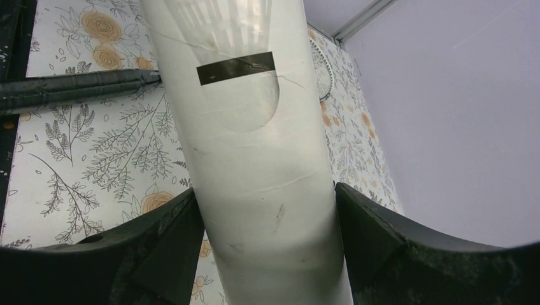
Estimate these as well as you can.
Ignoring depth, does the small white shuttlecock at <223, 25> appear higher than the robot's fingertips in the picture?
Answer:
Yes.
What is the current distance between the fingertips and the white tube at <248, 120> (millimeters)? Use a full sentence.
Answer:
The white tube at <248, 120> lies roughly 61 millimeters from the fingertips.
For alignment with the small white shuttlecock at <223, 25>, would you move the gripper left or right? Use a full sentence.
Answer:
Compared with the jaws, the small white shuttlecock at <223, 25> is off to the left.
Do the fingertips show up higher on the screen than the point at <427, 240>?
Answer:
Yes.
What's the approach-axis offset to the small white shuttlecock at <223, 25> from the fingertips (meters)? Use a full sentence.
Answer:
Projected onto the approach axis, the distance from the fingertips to the small white shuttlecock at <223, 25> comes to 0.01 meters.
